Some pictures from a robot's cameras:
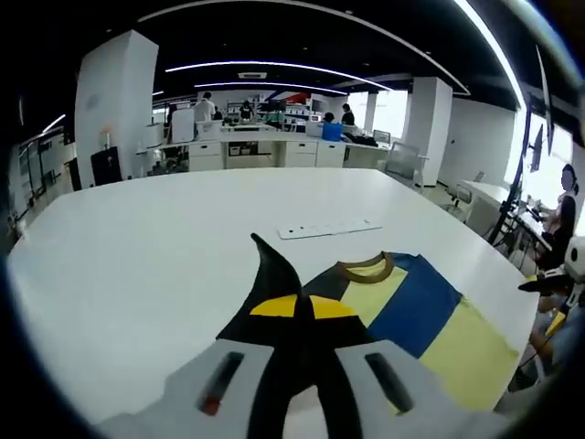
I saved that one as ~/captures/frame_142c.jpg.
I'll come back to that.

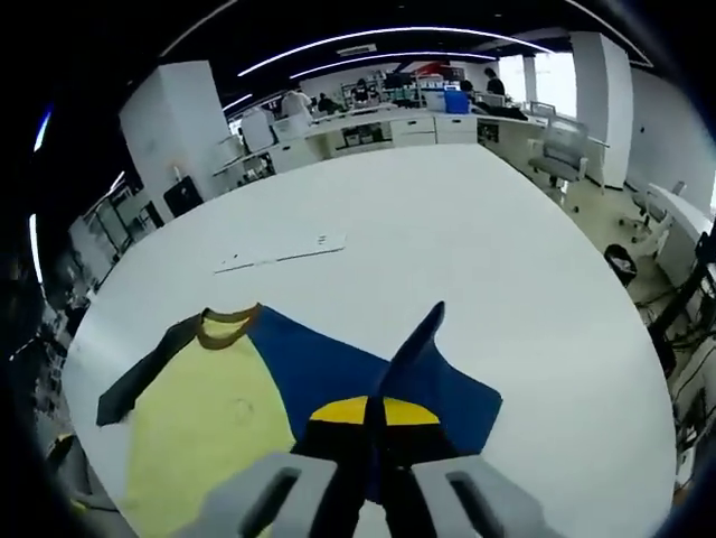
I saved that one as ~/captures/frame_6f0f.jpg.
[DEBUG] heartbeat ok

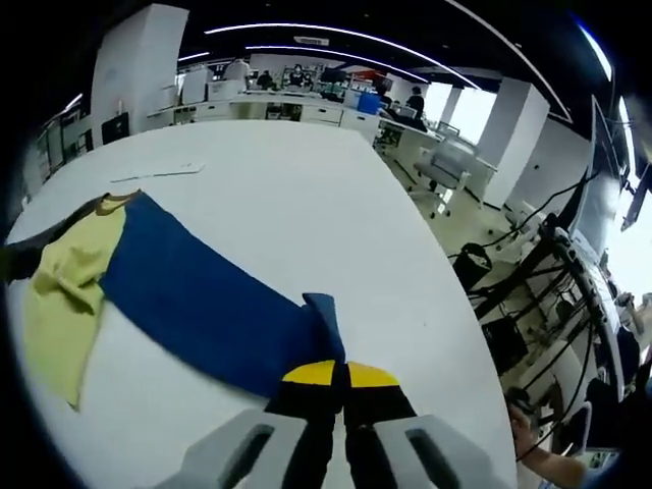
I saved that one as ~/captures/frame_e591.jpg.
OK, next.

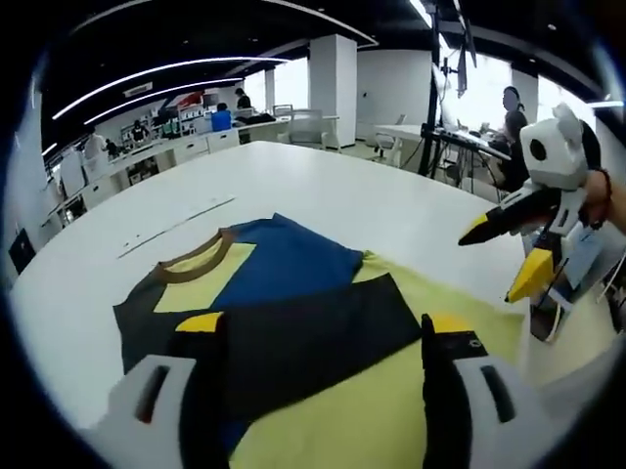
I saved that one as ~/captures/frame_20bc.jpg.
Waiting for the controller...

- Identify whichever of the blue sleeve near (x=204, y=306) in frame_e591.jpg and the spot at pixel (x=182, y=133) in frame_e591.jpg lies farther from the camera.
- The spot at pixel (x=182, y=133) in frame_e591.jpg, it's more distant.
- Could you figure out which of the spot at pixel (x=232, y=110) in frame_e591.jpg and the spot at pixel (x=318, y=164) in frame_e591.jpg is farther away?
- The spot at pixel (x=232, y=110) in frame_e591.jpg, it's more distant.
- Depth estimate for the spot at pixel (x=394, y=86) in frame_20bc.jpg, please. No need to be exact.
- About 3688 millimetres from the camera.
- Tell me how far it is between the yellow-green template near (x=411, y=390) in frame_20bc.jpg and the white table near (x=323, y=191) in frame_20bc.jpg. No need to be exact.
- I'd say 397 millimetres.
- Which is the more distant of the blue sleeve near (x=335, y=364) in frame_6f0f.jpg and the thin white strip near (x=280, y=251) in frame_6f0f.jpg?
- It would be the thin white strip.
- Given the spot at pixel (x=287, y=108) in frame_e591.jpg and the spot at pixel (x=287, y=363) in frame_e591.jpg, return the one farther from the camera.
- I'd go with the spot at pixel (x=287, y=108) in frame_e591.jpg.
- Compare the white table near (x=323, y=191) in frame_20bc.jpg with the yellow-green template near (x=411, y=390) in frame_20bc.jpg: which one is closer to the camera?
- The yellow-green template, by the look of it.
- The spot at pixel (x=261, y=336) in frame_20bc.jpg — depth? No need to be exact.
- 168 millimetres from the camera.
